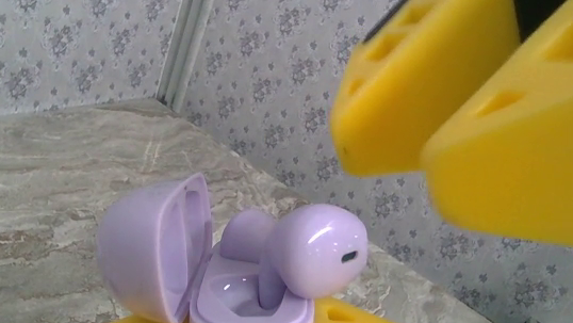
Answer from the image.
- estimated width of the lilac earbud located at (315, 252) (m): 0.02
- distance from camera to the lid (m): 0.06
